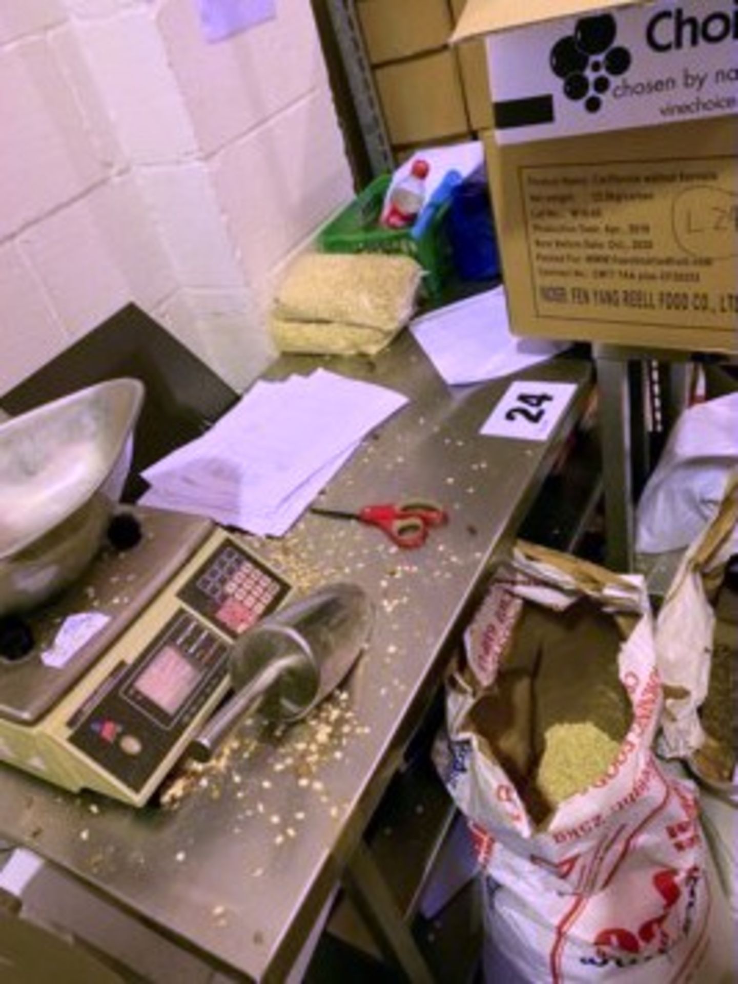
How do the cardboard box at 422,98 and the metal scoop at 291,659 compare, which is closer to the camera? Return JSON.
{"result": "metal scoop"}
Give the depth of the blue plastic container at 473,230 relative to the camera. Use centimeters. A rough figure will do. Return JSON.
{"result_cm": 186}
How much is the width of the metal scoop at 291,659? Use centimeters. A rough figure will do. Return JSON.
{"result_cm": 11}
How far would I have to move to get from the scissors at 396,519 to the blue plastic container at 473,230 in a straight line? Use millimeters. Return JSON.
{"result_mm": 628}
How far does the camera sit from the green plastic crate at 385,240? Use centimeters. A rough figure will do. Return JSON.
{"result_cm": 189}
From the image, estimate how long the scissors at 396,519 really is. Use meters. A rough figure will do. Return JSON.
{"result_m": 0.19}
